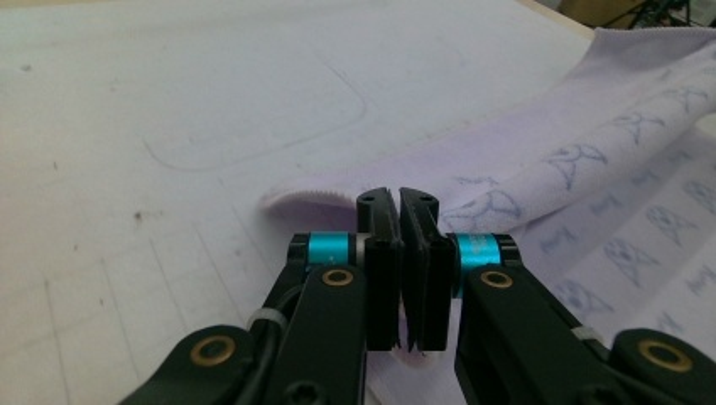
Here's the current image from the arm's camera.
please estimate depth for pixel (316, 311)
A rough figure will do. 0.06 m
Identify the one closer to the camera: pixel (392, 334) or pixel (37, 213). pixel (392, 334)
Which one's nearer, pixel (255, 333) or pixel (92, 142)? pixel (255, 333)
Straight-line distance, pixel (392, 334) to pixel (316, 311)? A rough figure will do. 0.03 m
